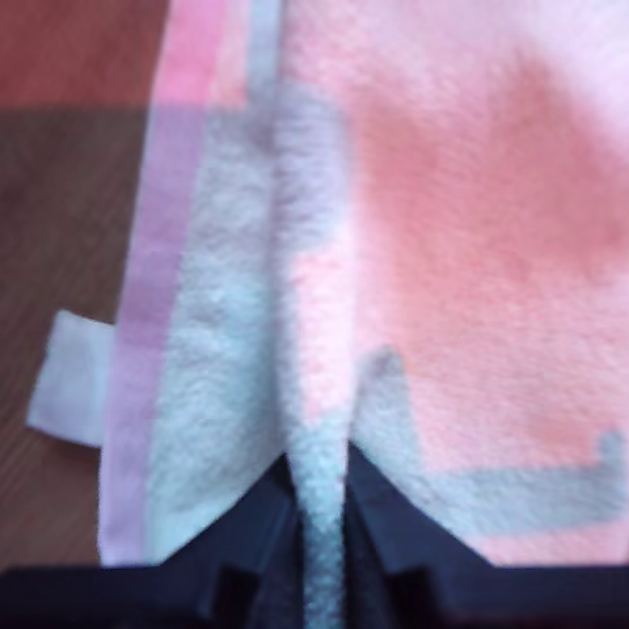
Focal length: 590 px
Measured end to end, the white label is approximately 0.03 metres.
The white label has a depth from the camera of 0.15 metres.
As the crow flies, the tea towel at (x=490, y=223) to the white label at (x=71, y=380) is 0.12 metres.
